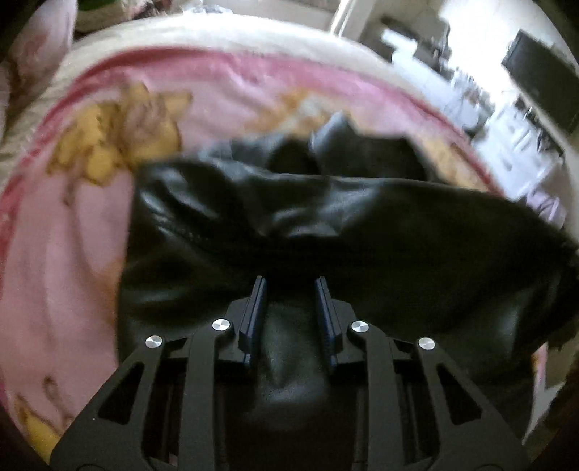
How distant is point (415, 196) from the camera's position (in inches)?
5.33

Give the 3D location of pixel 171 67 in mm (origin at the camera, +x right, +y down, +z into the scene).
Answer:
(-208, -290, 275)

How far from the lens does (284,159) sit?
0.184 metres

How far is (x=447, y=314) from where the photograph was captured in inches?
4.89

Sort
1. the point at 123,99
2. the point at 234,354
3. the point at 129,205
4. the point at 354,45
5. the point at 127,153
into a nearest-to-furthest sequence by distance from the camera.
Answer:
the point at 234,354
the point at 129,205
the point at 127,153
the point at 123,99
the point at 354,45

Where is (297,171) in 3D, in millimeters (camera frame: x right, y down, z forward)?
(7, -51, 186)

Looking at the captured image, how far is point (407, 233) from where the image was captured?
13.3 cm

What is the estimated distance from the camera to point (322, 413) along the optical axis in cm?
7.7

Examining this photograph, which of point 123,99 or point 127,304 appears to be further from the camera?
point 123,99

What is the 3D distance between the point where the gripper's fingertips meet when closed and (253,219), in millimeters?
46

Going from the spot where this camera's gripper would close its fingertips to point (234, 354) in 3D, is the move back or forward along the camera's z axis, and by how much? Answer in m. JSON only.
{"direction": "back", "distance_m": 0.064}

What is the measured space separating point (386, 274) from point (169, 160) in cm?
17.1

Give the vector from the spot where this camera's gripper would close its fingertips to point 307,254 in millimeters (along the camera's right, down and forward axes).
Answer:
(11, -21, -1)

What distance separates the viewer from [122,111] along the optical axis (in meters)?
0.190

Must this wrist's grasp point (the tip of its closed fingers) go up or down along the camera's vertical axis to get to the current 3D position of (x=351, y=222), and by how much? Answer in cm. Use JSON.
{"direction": "up", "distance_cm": 4.0}

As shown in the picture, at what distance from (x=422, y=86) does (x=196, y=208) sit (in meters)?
2.011

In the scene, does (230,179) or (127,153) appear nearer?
(230,179)

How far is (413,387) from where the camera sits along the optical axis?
5.1 centimetres

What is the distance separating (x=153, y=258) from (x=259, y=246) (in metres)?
0.067

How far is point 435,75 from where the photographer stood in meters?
1.145

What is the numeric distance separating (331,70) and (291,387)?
582mm

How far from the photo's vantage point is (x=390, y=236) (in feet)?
0.440

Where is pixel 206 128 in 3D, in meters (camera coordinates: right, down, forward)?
(-0.089, -0.110, 0.210)

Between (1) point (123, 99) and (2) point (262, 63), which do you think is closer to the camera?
(1) point (123, 99)

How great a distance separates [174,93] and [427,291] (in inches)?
14.15

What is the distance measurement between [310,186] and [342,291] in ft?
0.234

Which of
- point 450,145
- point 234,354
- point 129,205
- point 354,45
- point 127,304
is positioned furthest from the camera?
point 354,45
